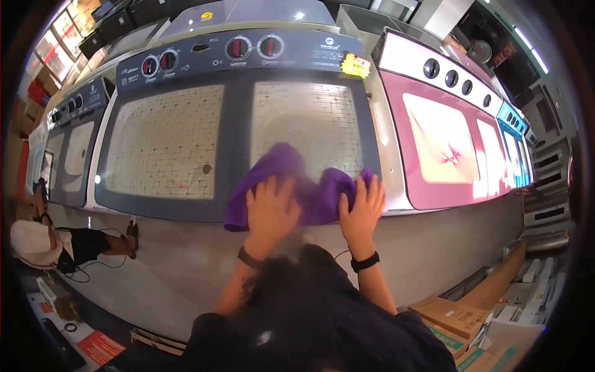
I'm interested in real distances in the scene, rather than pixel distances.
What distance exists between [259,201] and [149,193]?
0.976 ft

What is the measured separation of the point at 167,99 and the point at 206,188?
309 mm

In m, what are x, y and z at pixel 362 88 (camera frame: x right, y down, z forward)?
(0.214, -0.284, 0.498)

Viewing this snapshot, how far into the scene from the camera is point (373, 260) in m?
0.372

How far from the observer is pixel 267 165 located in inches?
16.29

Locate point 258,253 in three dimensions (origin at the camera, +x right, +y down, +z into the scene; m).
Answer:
(-0.066, 0.139, 0.352)

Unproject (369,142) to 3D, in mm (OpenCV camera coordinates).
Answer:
(208, -107, 472)

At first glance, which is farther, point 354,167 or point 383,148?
point 383,148

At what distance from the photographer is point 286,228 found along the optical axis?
1.226 ft

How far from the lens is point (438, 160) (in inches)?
17.28

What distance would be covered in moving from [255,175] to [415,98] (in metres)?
0.539

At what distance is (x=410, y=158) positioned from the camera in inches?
17.13

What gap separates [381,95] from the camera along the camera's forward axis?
492mm

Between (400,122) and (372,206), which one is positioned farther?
(400,122)

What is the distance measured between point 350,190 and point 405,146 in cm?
21.0

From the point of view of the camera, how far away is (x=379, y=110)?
1.660ft

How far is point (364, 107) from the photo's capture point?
0.484 metres

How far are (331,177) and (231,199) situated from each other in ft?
0.733

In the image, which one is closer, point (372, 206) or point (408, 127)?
point (372, 206)

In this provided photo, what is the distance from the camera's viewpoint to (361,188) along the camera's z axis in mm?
410

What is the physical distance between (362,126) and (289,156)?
8.88 inches
